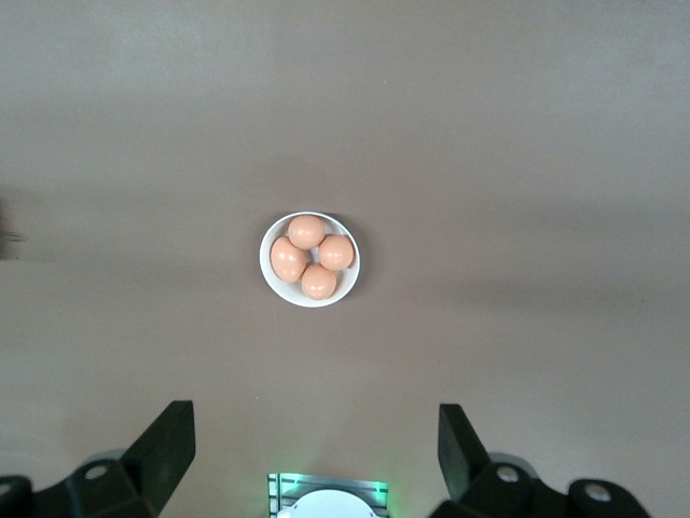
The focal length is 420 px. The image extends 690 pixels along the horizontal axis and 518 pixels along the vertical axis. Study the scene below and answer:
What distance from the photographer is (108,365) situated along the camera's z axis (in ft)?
2.052

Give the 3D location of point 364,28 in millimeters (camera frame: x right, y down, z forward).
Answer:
(18, -247, 442)

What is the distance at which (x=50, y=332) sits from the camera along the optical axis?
0.613m

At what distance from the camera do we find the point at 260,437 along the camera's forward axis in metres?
0.650

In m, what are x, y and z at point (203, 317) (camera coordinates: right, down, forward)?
(-0.202, 0.080, 0.583)

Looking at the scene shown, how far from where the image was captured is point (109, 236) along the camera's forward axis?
0.552 metres

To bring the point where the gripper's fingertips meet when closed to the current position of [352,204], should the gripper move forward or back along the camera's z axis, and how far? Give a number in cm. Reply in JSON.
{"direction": "forward", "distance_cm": 34.5}

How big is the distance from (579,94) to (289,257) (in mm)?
368

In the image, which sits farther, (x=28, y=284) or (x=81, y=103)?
(x=28, y=284)

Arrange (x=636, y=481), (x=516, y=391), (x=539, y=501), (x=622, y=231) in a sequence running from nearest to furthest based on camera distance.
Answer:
(x=539, y=501)
(x=622, y=231)
(x=516, y=391)
(x=636, y=481)

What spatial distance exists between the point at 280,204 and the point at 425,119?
0.650 feet

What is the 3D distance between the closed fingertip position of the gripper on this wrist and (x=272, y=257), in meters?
0.355

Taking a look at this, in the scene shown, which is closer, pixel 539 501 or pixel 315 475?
pixel 539 501

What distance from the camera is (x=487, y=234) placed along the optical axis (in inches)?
19.97

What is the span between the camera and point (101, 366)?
62.7cm

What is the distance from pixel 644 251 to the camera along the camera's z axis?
0.498m

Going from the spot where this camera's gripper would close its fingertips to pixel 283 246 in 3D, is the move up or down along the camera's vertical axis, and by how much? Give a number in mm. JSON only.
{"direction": "up", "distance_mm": 76}

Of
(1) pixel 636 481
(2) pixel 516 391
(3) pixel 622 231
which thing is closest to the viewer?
(3) pixel 622 231

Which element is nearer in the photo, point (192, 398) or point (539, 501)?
point (539, 501)

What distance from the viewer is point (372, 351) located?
0.578m

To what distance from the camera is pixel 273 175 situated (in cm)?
50.5

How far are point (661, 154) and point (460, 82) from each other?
0.238 metres

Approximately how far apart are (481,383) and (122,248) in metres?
0.525

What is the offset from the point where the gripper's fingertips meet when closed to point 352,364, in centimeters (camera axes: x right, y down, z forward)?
(1.7, 8.6, 42.5)

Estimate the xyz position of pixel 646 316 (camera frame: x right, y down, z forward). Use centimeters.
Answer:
(38.1, 7.1, 52.7)

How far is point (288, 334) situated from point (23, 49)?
1.524 feet

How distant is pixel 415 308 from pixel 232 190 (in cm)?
27.8
